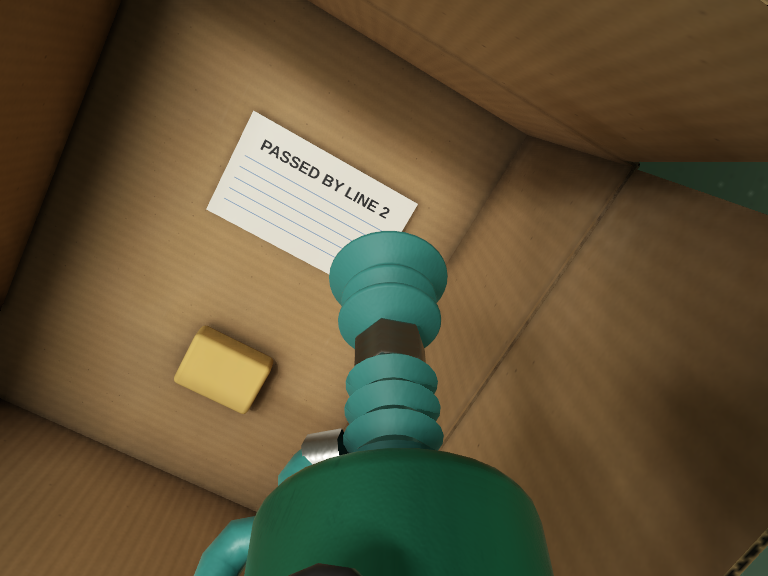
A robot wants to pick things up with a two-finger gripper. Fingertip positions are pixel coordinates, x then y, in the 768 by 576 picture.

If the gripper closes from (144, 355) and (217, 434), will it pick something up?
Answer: No

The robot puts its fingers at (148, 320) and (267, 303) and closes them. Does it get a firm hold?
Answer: No

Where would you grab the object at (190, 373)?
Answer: [[172, 341], [281, 385]]

